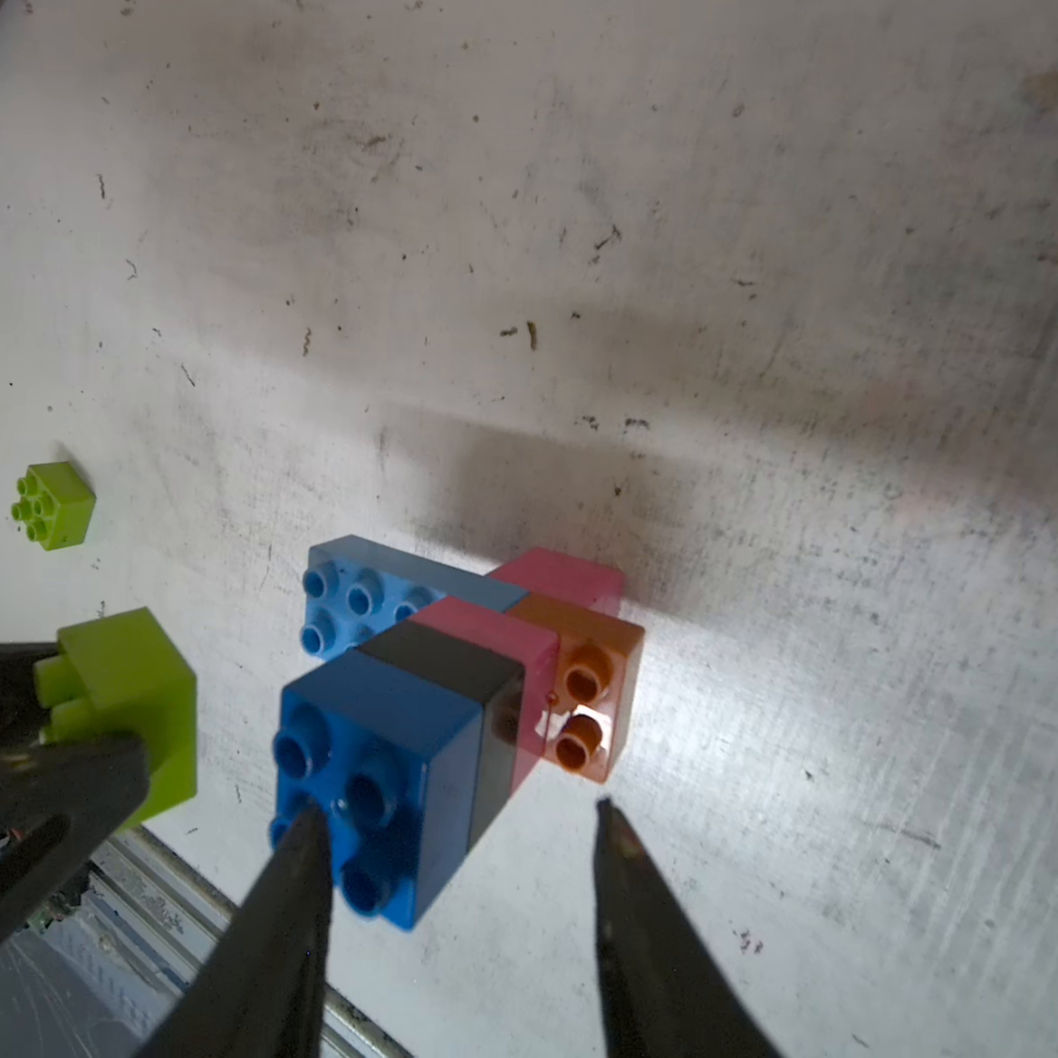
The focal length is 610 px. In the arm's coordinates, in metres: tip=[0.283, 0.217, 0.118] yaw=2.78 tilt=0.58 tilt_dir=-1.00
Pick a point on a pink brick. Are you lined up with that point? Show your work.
Pink brick: at (559, 576)
Going straight down, the gripper lands at: (570, 708)
Gap right in the picture ≈ -0.018 m
Gap up in the picture ≈ 0.018 m
Picture right, in the arm's axes = (cos(yaw), sin(yaw)) = (cos(2.78), sin(2.78)) = (-0.935, 0.354)
Picture up, in the arm's axes = (-sin(yaw), cos(yaw)) = (-0.354, -0.935)
Move = gap right × picture right + gap up × picture up = -0.018 × (-0.935, 0.354) + 0.018 × (-0.354, -0.935) = (0.010, -0.023) m
New position = tip + move = (0.283, 0.217) + (0.010, -0.023) = (0.293, 0.194) m
Length of the move = √(0.010² + (-0.023)²) = 0.025 m
Lined up (within 0.02 m)? 0.025 ≥ 0.02, so no
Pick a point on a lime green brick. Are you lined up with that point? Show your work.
Lime green brick: at (52, 512)
Going straight down, the gripper lands at: (570, 708)
Gap right in the picture ≈ -0.286 m
Gap up in the picture ≈ 0.015 m
Picture right, in the arm's axes = (cos(yaw), sin(yaw)) = (cos(2.78), sin(2.78)) = (-0.935, 0.354)
Picture up, in the arm's axes = (-sin(yaw), cos(yaw)) = (-0.354, -0.935)
Move = gap right × picture right + gap up × picture up = -0.286 × (-0.935, 0.354) + 0.015 × (-0.354, -0.935) = (0.262, -0.115) m
New position = tip + move = (0.283, 0.217) + (0.262, -0.115) = (0.545, 0.102) m
Length of the move = √(0.262² + (-0.115)²) = 0.286 m
Lined up (within 0.02 m)? 0.286 ≥ 0.02, so no
